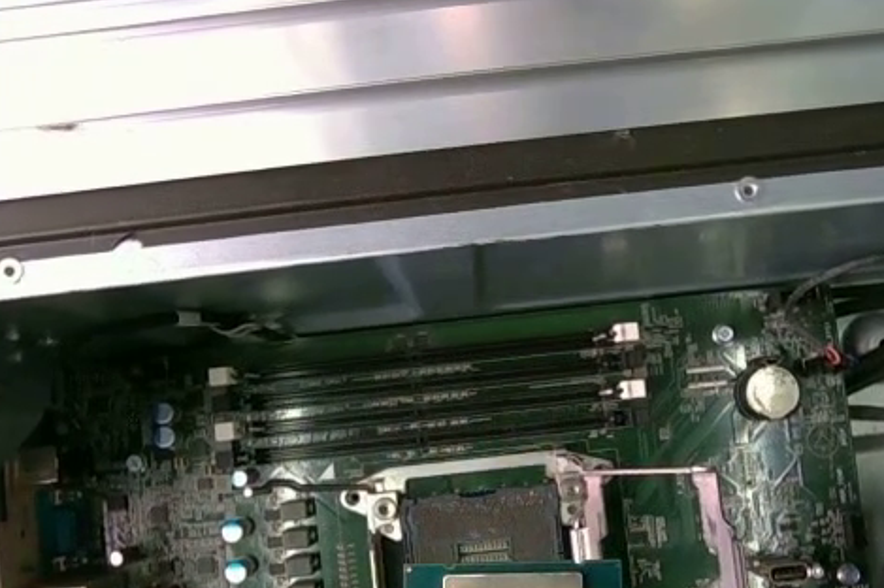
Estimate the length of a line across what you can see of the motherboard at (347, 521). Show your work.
Actual size ≈ 30.5 cm
Edges: (38, 521), (860, 521)
Size in the image = 860 - 38 = 822 px
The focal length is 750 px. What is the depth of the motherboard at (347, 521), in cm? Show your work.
Distance from the camera = focal length × actual size / size in the image = 750 × 30.5 / 822 = 27.8 cm
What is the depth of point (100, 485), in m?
0.28
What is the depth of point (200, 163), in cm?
31.1
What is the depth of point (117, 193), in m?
0.14
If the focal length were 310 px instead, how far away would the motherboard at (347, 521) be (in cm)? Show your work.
Distance from the camera = focal length × actual size / size in the image = 310 × 30.5 / 822 = 11.5 cm
